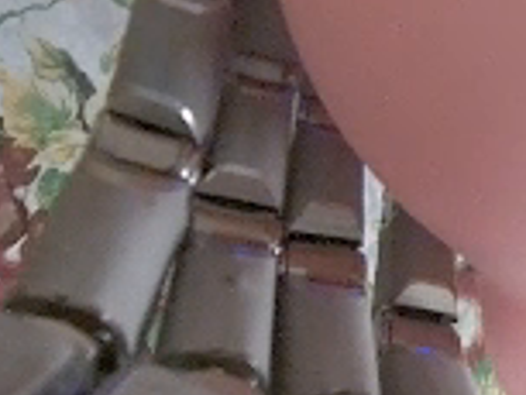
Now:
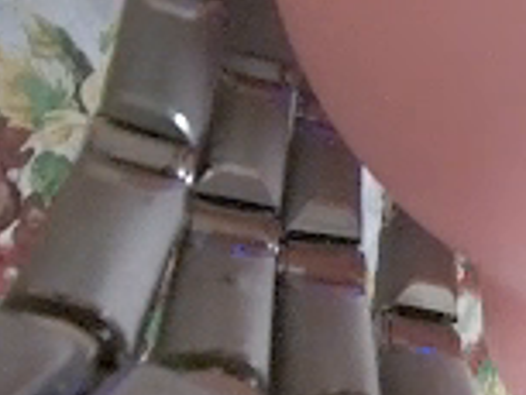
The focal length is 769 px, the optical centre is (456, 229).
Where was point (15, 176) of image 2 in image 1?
[22, 194]
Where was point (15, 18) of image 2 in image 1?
[20, 43]
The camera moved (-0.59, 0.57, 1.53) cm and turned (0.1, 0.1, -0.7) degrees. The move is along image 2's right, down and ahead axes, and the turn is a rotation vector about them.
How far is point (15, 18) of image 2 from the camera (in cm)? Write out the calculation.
In image 1: (20, 43)
Lens distortion: small, but non-square pixels can throw off triangulation
Estimated depth ≈ 39.7 cm
